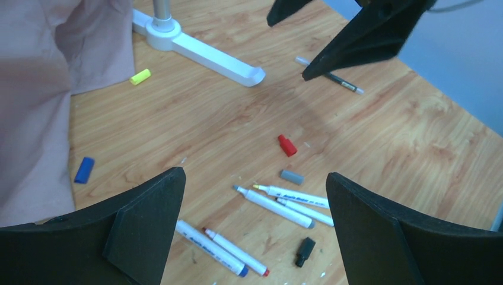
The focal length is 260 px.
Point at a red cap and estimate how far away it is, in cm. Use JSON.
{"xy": [287, 145], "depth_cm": 36.7}
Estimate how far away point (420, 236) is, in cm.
6.4
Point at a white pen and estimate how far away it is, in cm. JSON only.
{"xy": [271, 205], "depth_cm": 31.6}
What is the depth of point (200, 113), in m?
0.377
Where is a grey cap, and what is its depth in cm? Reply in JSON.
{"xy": [290, 176], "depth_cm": 34.5}
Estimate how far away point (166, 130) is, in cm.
34.9
